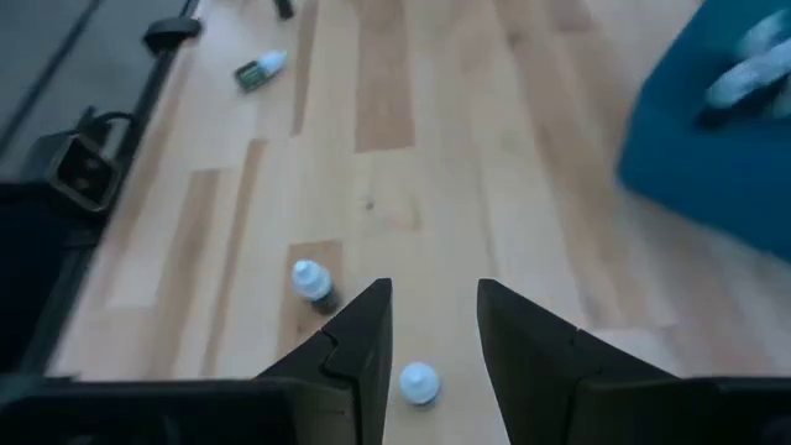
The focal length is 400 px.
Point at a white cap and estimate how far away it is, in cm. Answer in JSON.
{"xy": [418, 378], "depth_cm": 17.3}
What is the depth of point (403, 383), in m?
0.178
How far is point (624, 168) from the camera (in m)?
0.249
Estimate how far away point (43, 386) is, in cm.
23.0
